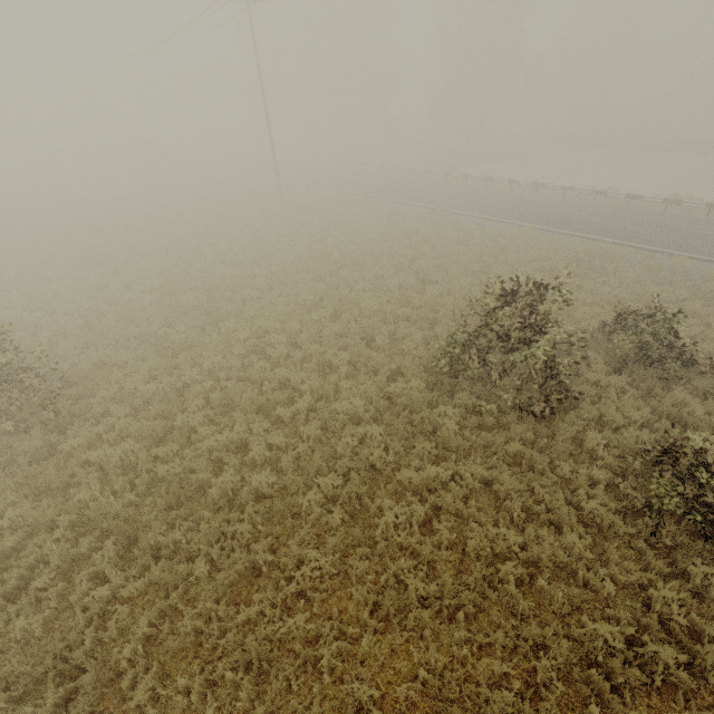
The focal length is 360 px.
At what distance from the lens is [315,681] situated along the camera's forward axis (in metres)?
5.24

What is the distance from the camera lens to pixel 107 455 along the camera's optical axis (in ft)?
27.8

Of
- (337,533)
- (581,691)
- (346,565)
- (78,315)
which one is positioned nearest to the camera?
(581,691)

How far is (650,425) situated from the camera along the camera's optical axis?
8836 mm

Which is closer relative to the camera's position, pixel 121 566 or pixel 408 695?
pixel 408 695

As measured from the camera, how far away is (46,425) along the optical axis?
9320mm

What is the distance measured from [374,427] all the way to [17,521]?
24.9ft

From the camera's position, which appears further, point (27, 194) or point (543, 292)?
point (27, 194)

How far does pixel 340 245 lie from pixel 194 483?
14.3m

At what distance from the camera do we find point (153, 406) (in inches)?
398

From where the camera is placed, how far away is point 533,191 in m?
27.8

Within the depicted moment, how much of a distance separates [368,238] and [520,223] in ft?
29.8

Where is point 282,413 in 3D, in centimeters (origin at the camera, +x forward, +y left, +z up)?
(920, 191, -145)

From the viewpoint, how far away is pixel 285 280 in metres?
16.0

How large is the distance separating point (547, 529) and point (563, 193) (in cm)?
2627

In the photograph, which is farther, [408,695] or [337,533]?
[337,533]

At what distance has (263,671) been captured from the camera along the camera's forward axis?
5.36m

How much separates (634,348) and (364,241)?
14.1 metres

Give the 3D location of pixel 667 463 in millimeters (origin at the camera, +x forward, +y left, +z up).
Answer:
(6328, -5507, -1889)

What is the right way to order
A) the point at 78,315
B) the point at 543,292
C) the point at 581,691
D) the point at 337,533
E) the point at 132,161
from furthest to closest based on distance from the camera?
the point at 132,161
the point at 78,315
the point at 543,292
the point at 337,533
the point at 581,691

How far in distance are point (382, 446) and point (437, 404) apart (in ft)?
7.77

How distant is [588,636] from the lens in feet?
17.5
